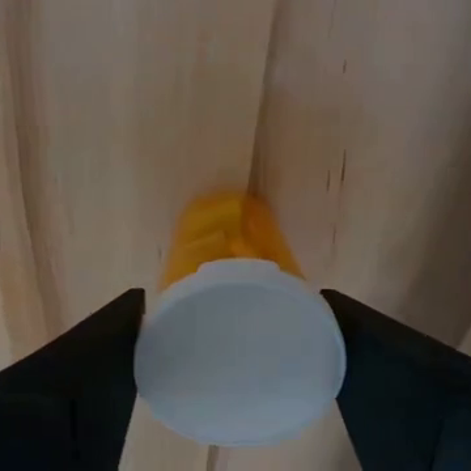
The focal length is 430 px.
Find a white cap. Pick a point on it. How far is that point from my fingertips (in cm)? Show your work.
Where the fingertips would meet: at (238, 313), depth ~ 11.0 cm
White cap: at (241, 364), depth ~ 8.3 cm
Forward = object depth - fingertip depth = 8.3 - 11.0 = -2.7 cm
Right of the fingertips ~ -0.2 cm
Down from the fingertips ~ 0.6 cm
Straight-line distance = sqrt(forward**2 + right**2 + down**2) = sqrt((-2.7)**2 + (-0.2)**2 + 0.6**2) = 2.8 cm
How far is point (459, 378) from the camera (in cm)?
6.3
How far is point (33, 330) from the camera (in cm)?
18.0
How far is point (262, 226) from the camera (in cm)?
13.5
